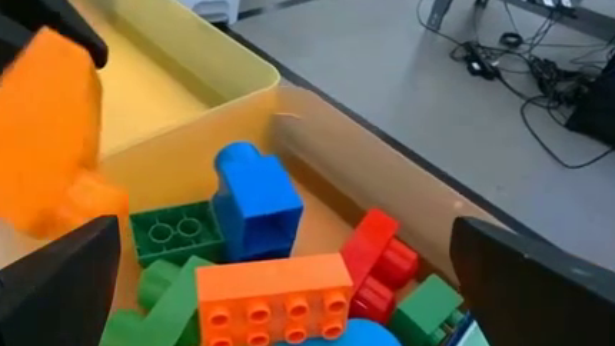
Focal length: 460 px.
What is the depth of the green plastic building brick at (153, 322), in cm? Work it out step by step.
Actual size: about 3.5 cm
Opposite edges: (130, 310), (197, 344)
Size in pixels = sqrt((197 - 130)^2 + (344 - 310)^2) = 75 px
Distance = focal length * actual size / size in pixels = 460 * 3.5 / 75 = 21.5 cm
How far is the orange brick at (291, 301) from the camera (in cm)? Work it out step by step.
Actual size: about 6.2 cm
Opposite edges: (200, 311), (351, 296)
Size in pixels = sqrt((351 - 200)^2 + (311 - 296)^2) = 152 px
Distance = focal length * actual size / size in pixels = 460 * 6.2 / 152 = 18.8 cm
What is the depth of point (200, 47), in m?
0.36
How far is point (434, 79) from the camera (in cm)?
212.6
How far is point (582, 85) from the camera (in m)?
2.05
